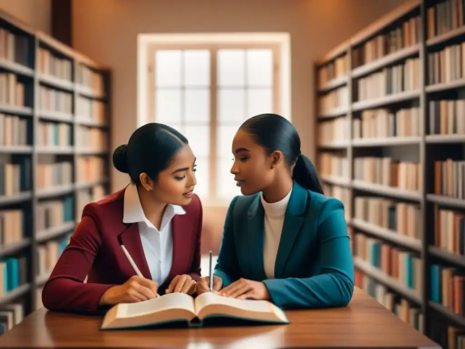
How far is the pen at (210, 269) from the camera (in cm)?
184.7
